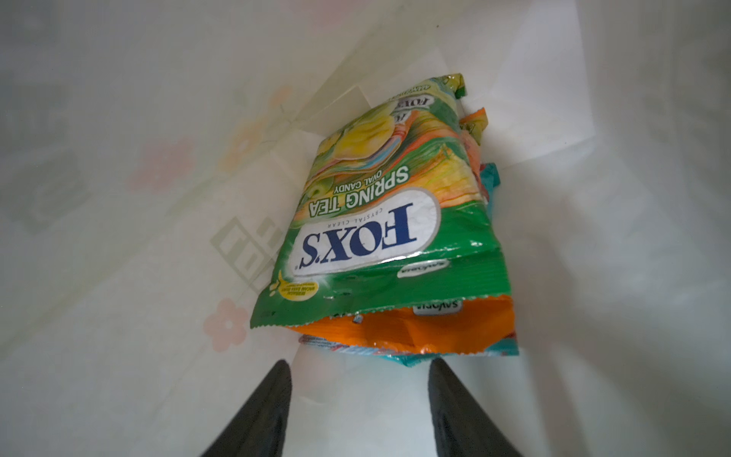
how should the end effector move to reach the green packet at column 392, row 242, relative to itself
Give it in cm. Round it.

2 centimetres right / 2 centimetres up / 5 centimetres forward

